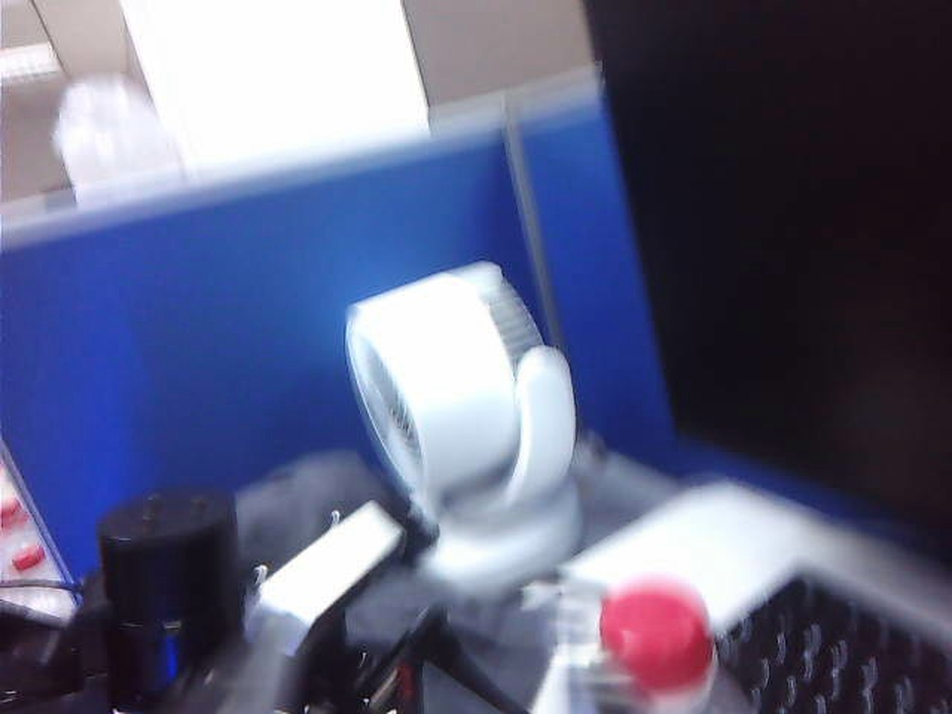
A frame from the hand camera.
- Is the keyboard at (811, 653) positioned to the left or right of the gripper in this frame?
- right
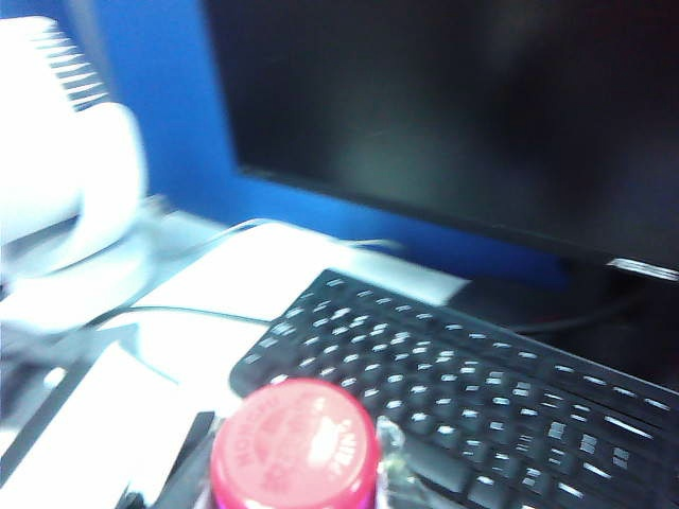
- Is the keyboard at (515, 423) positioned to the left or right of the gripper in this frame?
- right
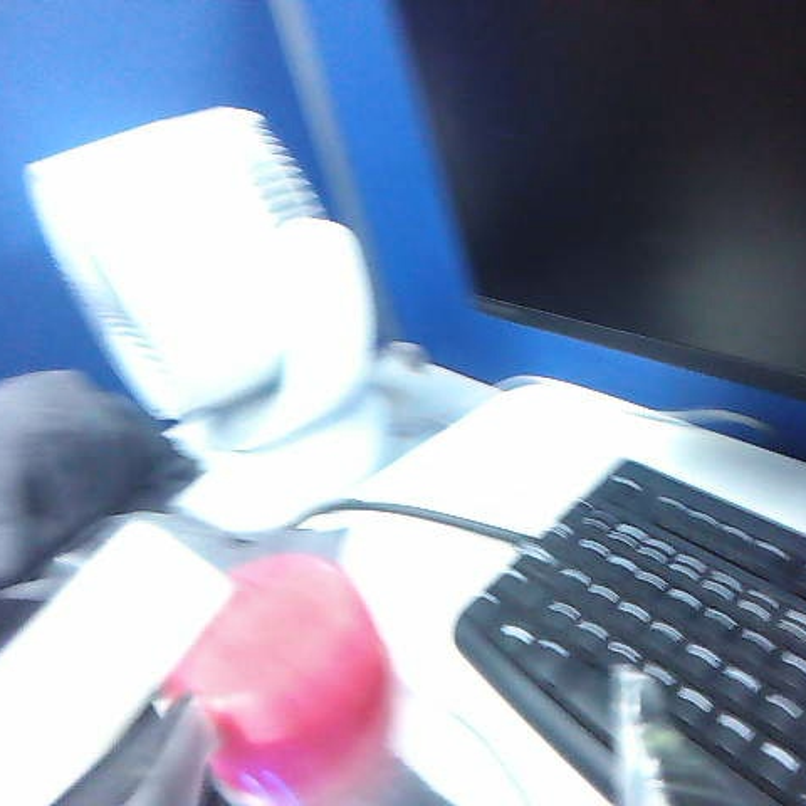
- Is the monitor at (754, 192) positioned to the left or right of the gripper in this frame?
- right
